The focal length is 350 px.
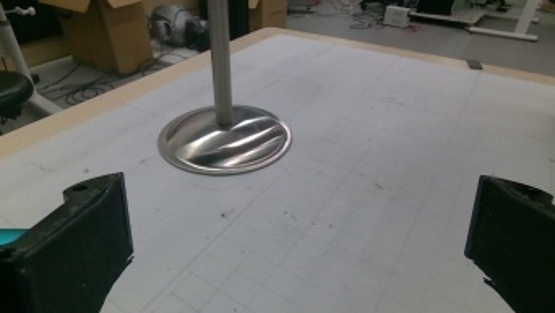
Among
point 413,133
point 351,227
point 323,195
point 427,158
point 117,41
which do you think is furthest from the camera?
point 117,41

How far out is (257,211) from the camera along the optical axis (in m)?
0.298

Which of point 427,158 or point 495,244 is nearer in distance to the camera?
point 495,244

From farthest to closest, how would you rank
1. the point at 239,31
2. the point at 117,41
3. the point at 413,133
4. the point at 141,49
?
the point at 141,49 → the point at 117,41 → the point at 239,31 → the point at 413,133

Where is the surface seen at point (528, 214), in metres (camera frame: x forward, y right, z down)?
(0.070, 0.049, 0.012)

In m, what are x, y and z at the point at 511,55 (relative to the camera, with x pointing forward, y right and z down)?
(2.515, 1.621, -0.695)

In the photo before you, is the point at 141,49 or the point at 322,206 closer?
the point at 322,206

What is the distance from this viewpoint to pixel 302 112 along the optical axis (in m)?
0.453

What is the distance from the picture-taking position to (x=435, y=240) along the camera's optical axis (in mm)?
278

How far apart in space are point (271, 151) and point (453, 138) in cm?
21.2

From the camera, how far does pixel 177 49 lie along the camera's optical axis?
2436 mm

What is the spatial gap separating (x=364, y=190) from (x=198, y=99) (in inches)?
10.34

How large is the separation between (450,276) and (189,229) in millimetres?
196

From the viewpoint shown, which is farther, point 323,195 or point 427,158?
point 427,158

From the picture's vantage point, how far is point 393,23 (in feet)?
10.178

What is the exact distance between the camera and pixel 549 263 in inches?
2.57

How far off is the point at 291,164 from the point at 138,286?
7.24 inches

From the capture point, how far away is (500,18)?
3.281 meters

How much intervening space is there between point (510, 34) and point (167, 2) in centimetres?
265.1

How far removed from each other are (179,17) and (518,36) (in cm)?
258.6

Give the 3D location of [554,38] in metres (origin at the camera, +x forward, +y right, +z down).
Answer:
(2.931, 2.212, -0.946)

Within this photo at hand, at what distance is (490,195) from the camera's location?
0.265 ft

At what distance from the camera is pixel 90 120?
0.419 meters
